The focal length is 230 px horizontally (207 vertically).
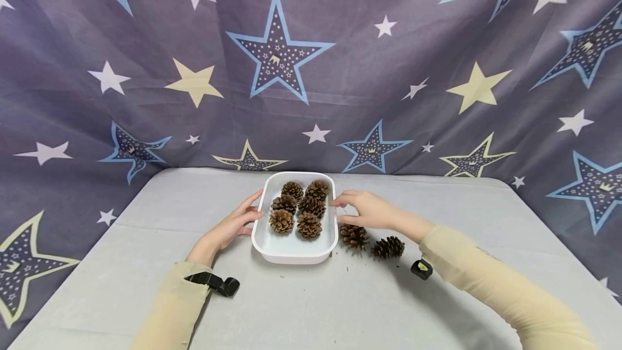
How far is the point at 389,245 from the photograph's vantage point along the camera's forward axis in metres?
0.459

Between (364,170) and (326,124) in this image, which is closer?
(326,124)

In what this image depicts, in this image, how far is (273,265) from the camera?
0.457 m

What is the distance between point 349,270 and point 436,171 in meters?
0.423

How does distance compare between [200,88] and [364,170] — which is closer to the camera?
[200,88]

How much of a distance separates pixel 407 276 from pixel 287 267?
0.760ft

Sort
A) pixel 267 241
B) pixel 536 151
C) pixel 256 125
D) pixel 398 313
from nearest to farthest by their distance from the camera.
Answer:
1. pixel 398 313
2. pixel 267 241
3. pixel 256 125
4. pixel 536 151

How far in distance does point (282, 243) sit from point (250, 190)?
7.63 inches

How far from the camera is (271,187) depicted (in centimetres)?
56.6

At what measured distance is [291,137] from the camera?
54.9 centimetres

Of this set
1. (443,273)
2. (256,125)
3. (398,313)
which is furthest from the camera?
(256,125)

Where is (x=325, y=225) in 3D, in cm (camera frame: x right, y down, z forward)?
(2.0, 12.7, 53.1)

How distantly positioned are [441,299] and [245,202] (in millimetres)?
423

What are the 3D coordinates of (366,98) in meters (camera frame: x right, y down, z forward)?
(0.101, -0.172, 0.475)

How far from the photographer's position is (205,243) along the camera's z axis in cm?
41.0

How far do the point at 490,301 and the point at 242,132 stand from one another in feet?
1.830

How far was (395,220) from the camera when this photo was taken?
38.7cm

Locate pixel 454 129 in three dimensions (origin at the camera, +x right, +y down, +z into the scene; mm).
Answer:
(327, -119, 557)

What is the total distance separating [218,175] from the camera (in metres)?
0.663

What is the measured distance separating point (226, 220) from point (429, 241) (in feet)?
1.139

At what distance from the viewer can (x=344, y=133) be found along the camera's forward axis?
56.4 centimetres

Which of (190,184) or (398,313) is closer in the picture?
(398,313)

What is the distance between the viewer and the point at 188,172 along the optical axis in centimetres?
67.7
